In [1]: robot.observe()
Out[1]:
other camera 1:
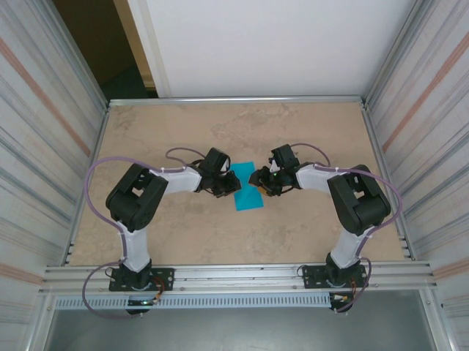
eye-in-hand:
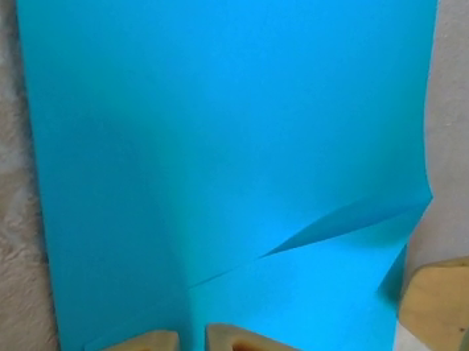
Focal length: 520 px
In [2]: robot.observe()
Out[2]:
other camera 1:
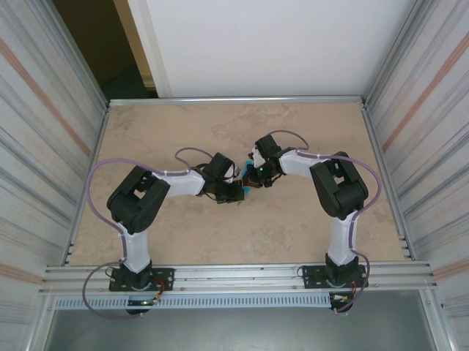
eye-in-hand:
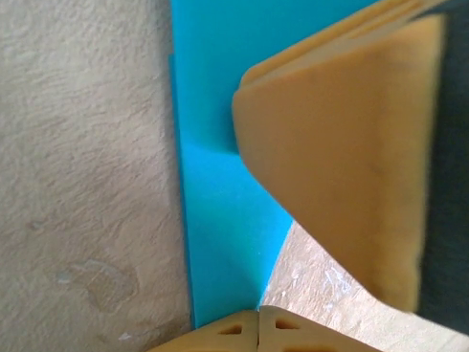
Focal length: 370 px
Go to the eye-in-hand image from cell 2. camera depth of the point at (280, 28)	3.1 inches
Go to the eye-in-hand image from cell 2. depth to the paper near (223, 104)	2.9 inches
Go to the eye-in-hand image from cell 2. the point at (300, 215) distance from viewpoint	2.2 inches
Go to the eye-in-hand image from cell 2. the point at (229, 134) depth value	3.0 inches
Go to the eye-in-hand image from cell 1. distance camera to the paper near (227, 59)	3.3 inches
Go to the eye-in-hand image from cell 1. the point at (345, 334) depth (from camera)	5.3 inches
